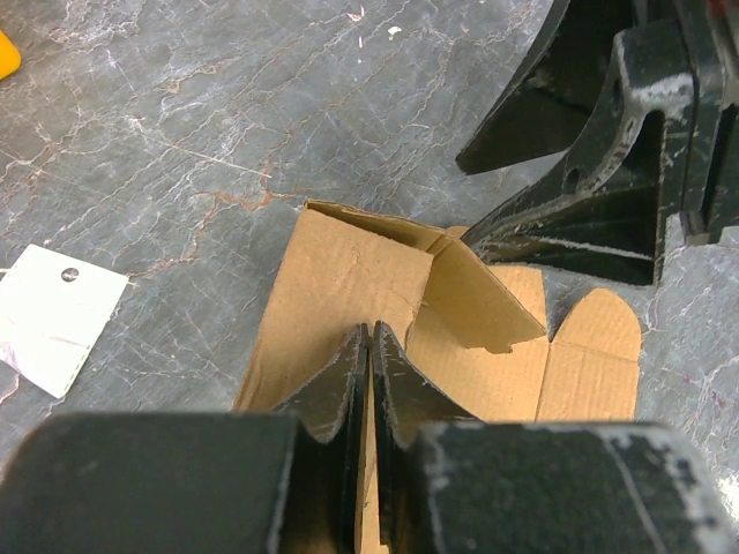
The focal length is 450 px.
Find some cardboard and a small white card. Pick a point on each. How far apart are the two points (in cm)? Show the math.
Cardboard: pixel (468, 320), depth ≈ 21.4 cm
Small white card: pixel (60, 299), depth ≈ 22.1 cm
Offset in the image plane ≈ 19.9 cm
Depth offset = 22.1 − 21.4 = 0.7 cm
Distance = √(offset in the image plane² + depth offset²) = √(19.9² + 0.7²) = 19.9 cm
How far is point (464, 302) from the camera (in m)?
0.201
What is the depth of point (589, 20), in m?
0.153
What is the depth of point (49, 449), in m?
0.033
